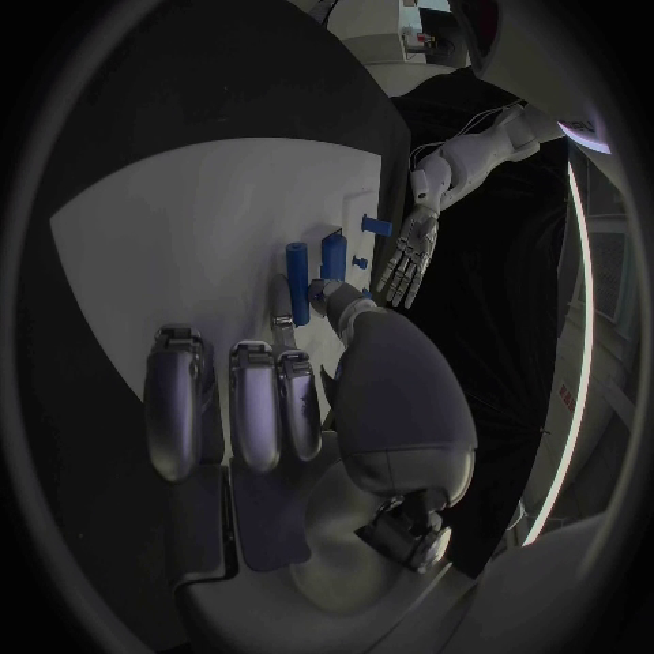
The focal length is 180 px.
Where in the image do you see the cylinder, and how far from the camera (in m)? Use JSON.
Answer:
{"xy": [297, 263], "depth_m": 0.122}

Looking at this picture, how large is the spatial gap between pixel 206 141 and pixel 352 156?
0.583ft

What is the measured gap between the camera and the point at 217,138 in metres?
0.068

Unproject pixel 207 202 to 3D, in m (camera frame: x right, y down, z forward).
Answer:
(-0.059, -0.052, 0.076)

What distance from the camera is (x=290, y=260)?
0.122m

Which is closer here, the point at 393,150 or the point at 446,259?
the point at 393,150

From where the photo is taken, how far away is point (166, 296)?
0.071m

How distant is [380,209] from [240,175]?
0.333 m

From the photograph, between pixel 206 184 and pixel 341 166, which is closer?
pixel 206 184

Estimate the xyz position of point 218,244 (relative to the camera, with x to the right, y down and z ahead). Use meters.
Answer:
(-0.057, -0.036, 0.089)

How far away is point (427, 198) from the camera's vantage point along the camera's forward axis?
37.0 cm

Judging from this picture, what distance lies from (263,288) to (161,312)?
7.1cm

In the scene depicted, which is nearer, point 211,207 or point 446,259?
point 211,207

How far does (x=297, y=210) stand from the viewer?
136 mm

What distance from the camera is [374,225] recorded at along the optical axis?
0.785 feet

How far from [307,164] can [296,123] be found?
0.029 metres

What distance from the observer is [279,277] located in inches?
5.23

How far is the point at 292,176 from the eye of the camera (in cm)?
12.0
